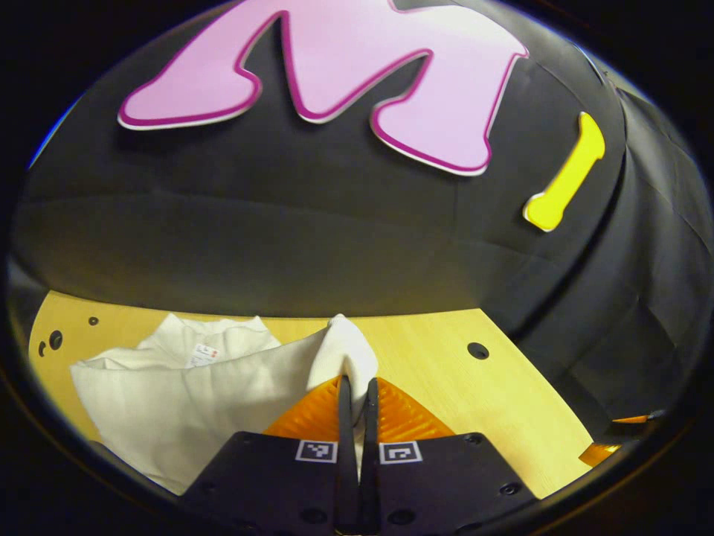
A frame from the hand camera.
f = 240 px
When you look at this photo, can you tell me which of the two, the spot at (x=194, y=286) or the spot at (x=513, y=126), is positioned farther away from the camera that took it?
The spot at (x=194, y=286).
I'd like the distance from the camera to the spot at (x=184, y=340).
27.5 cm.
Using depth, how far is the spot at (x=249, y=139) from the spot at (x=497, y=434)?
52.8 cm.
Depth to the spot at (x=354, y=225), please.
25.7 cm.
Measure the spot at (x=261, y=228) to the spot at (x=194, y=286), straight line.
14.2 cm.
